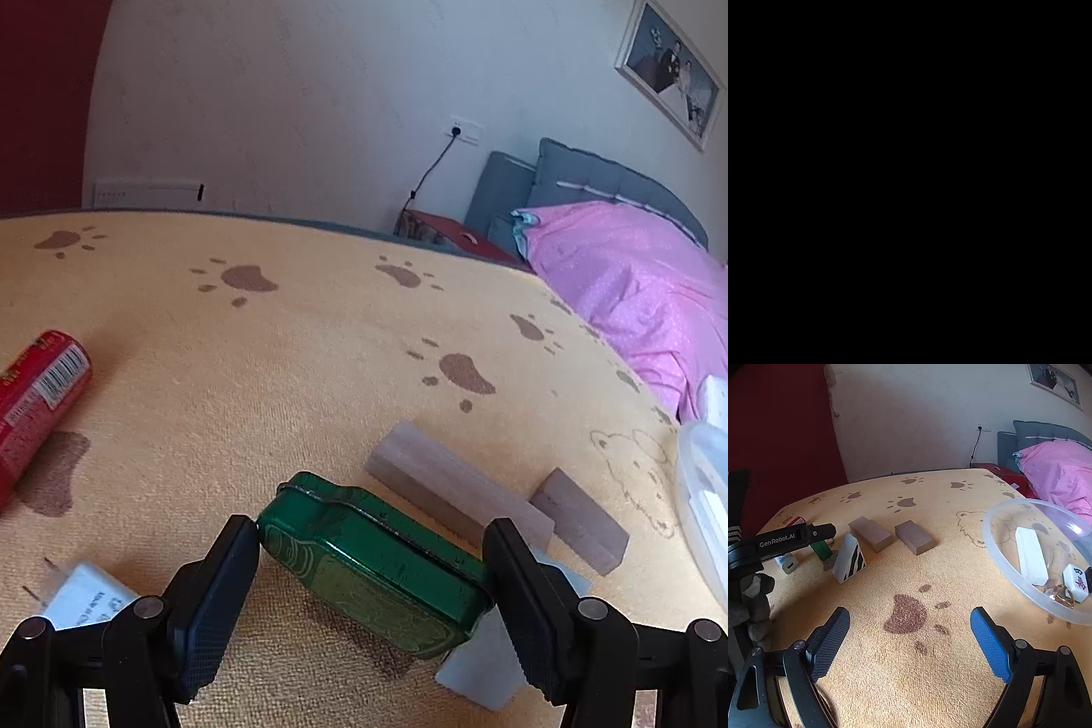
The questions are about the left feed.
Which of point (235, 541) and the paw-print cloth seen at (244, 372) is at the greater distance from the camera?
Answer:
the paw-print cloth seen at (244, 372)
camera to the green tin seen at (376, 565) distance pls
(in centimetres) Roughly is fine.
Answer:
10 centimetres
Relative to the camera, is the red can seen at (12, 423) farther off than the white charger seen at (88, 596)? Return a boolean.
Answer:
true
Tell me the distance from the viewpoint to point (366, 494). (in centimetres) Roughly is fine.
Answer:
11 centimetres
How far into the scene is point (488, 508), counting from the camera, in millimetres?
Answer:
173 millimetres
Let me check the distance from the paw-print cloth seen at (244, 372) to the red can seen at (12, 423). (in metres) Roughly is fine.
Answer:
0.12 metres
